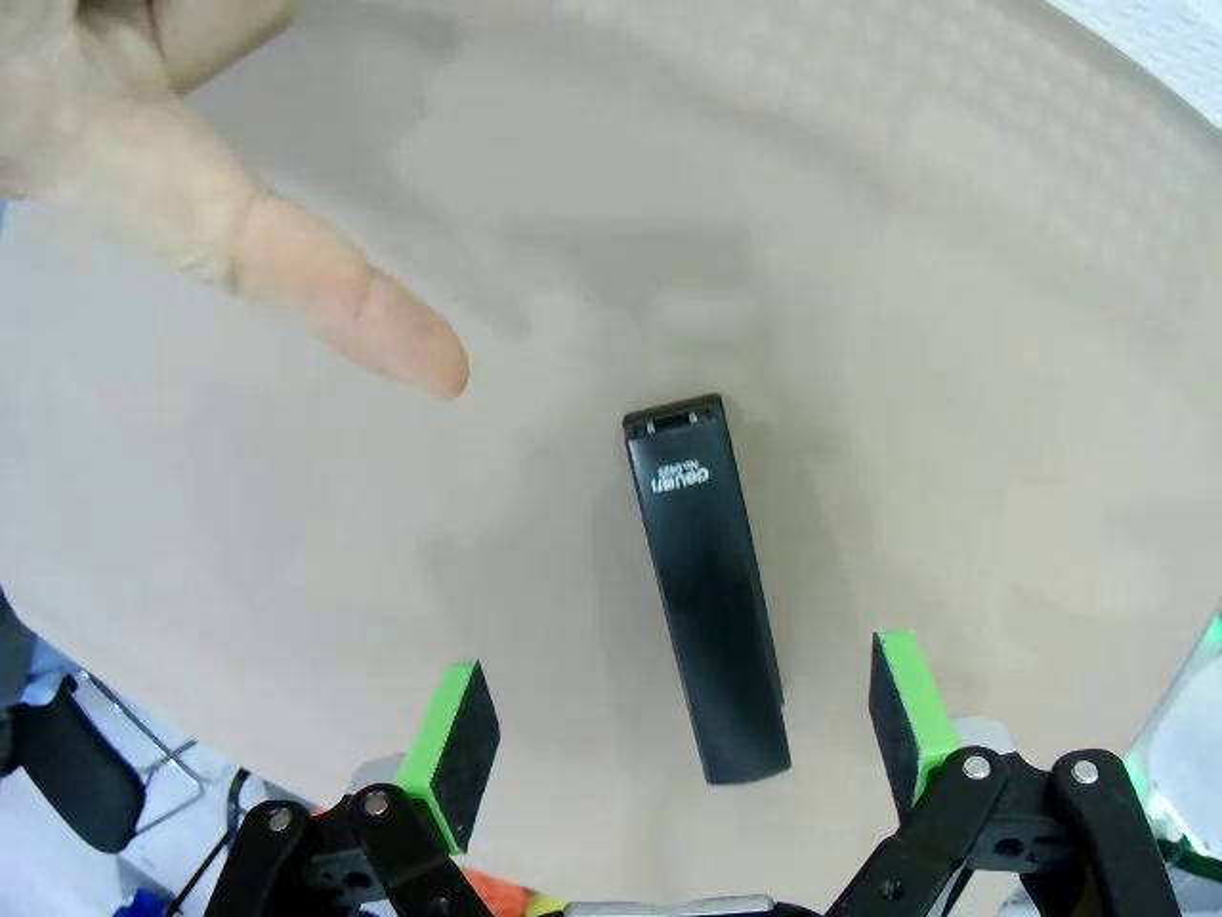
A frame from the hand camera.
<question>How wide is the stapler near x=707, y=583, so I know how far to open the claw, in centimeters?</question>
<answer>roughly 2.8cm</answer>
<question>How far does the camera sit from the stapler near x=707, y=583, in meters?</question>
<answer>0.192m.</answer>
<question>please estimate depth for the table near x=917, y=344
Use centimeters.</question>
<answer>It's roughly 21.2cm from the lens.</answer>
